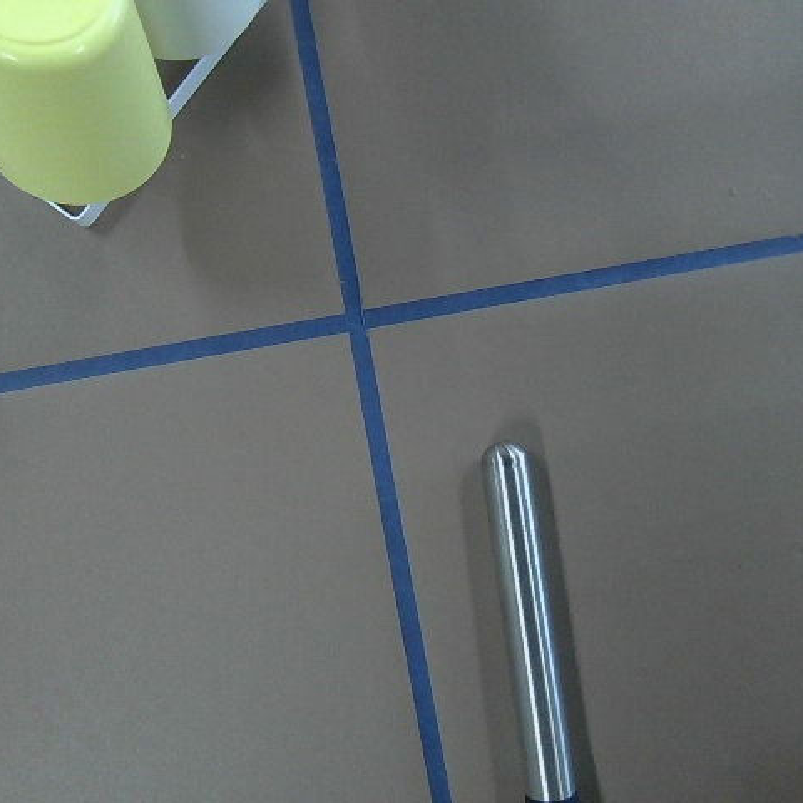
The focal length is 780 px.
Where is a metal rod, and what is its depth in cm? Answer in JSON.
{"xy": [506, 464], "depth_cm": 38.4}
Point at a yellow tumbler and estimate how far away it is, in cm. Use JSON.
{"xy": [64, 87], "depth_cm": 25.9}
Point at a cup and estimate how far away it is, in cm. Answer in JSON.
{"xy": [186, 29], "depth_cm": 30.7}
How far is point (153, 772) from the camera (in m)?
0.39
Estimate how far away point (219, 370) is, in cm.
39.9
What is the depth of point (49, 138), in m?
0.28
